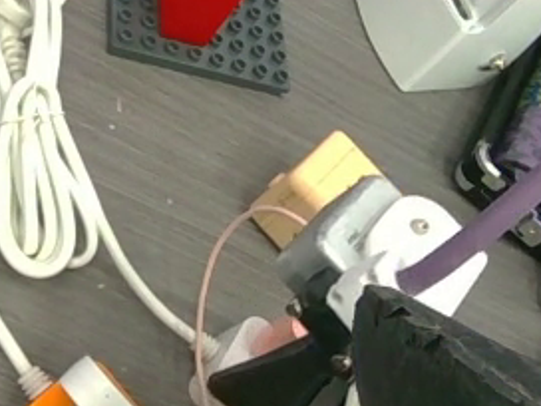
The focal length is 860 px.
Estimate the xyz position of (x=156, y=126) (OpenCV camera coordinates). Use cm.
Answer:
(-7.1, -4.7, 52.1)

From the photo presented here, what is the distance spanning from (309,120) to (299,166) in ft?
0.35

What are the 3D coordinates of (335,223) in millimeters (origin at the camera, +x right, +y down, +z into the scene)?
(17, 6, 250)

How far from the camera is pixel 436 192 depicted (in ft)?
2.06

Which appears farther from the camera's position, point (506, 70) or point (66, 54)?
point (506, 70)

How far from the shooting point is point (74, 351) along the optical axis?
43.0 cm

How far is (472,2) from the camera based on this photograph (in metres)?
0.62

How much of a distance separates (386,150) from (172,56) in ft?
0.56

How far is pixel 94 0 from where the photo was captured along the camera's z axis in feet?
1.76

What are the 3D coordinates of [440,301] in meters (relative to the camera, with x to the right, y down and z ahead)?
(0.047, 0.028, 0.256)

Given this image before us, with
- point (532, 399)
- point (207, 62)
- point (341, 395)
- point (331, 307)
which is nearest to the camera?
point (532, 399)

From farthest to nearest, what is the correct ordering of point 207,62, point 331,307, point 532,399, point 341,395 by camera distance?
point 207,62, point 341,395, point 331,307, point 532,399

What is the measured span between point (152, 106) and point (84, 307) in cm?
14.3

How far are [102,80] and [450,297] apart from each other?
0.31m

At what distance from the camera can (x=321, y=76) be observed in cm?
62.0

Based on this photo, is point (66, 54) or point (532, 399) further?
point (66, 54)

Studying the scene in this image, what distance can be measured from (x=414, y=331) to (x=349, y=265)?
12.1cm

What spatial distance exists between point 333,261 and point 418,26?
1.397ft

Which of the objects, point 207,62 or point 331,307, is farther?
point 207,62

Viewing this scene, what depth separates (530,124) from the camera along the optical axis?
646 mm

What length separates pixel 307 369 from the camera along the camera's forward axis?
0.36 m

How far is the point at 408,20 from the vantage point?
2.102ft

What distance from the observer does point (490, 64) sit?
670 mm
